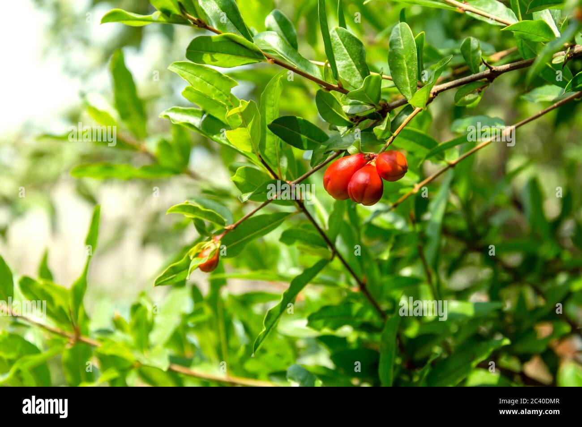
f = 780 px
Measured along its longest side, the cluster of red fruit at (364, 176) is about 4 cm.
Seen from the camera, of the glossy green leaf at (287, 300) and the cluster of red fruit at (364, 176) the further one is the glossy green leaf.
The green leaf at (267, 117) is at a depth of 39 cm.
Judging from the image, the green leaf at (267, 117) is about 5 cm long.
